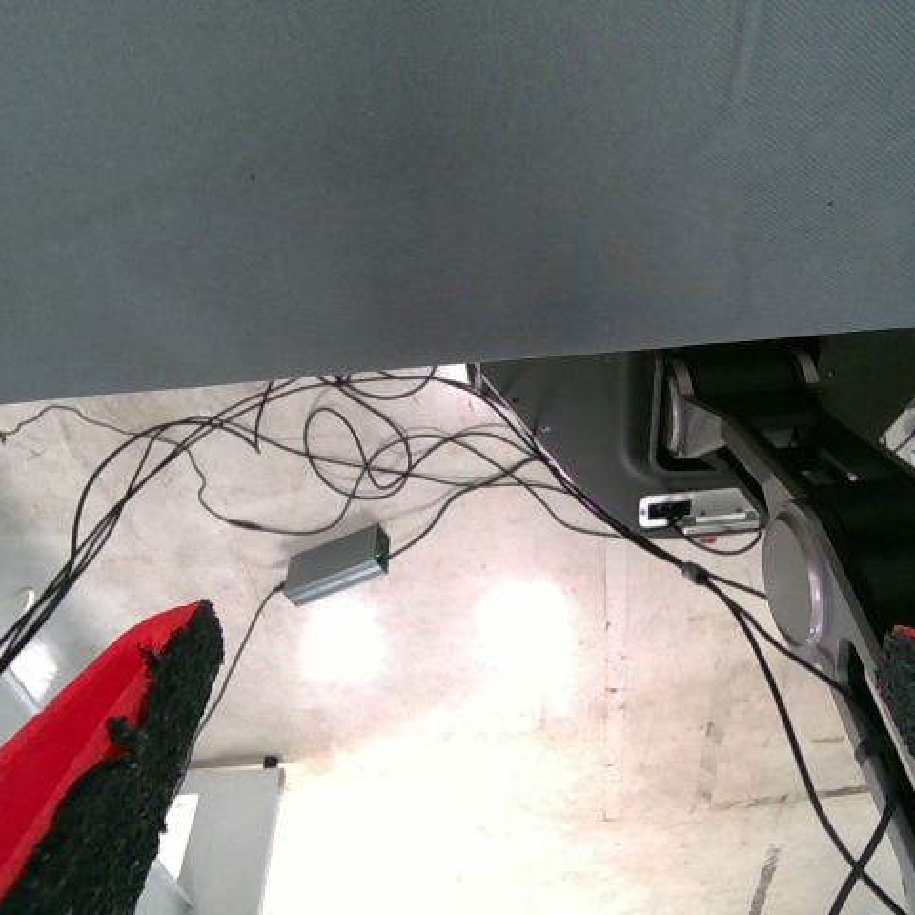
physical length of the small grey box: 0.21 m
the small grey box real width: 0.10 m
